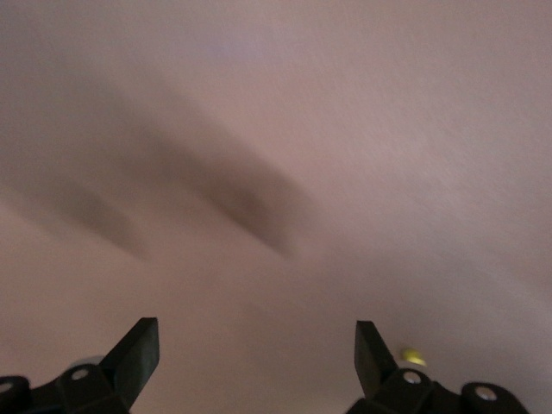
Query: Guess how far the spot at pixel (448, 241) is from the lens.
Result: 21.1 cm.
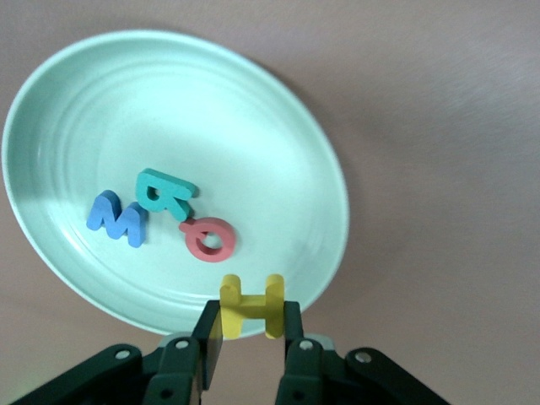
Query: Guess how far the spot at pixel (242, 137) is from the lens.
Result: 18.7 cm.
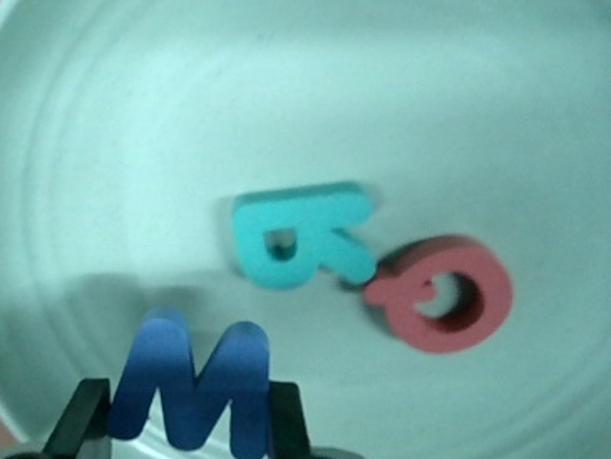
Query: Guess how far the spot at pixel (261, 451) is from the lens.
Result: 14.7 cm.
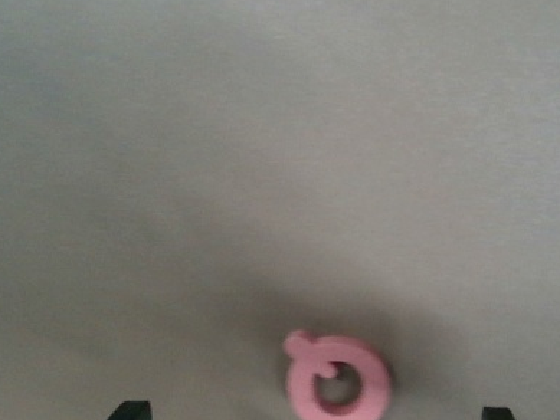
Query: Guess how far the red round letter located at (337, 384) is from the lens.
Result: 18.5 cm.
